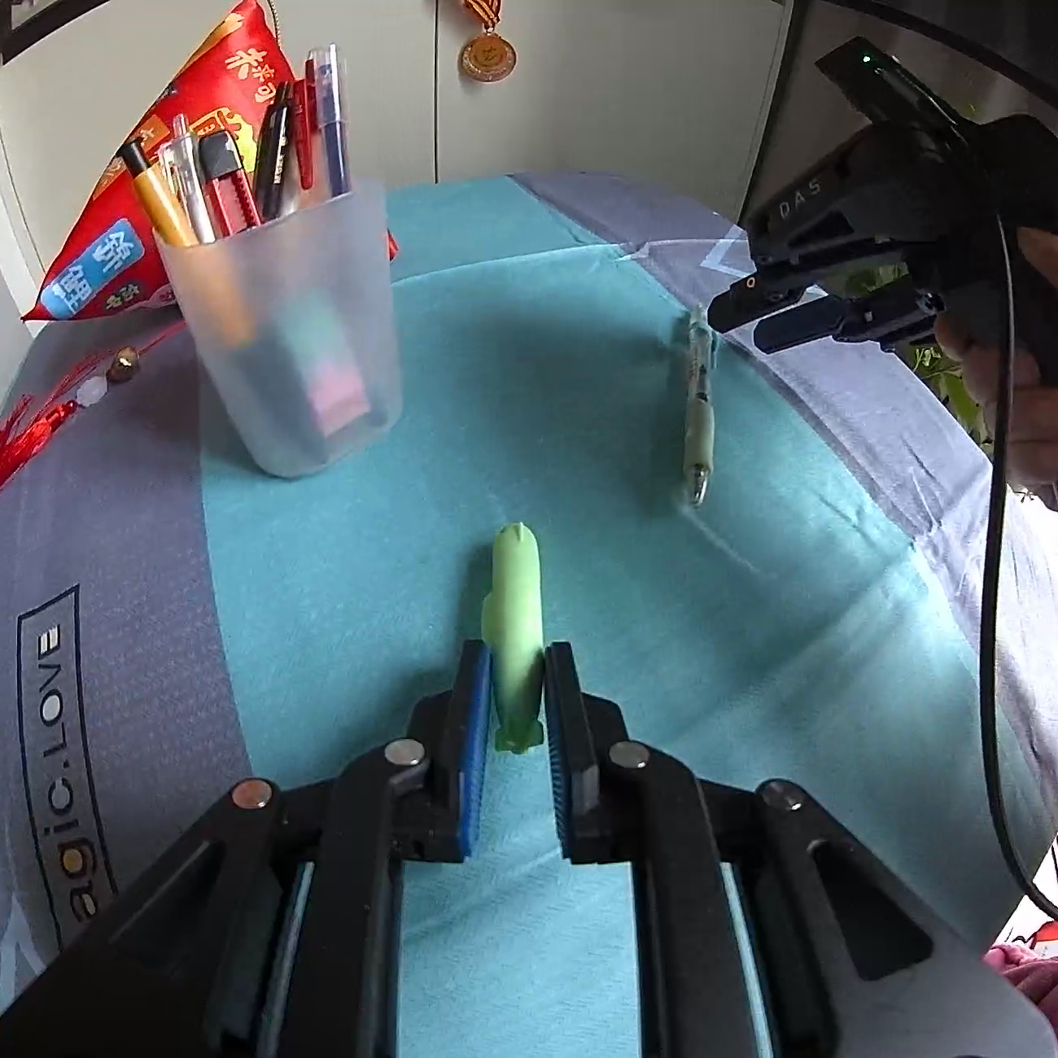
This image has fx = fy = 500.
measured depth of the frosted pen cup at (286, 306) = 11.3 cm
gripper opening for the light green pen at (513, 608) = 1.5 cm
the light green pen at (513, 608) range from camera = 12.8 cm
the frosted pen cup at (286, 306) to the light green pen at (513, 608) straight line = 10.1 cm
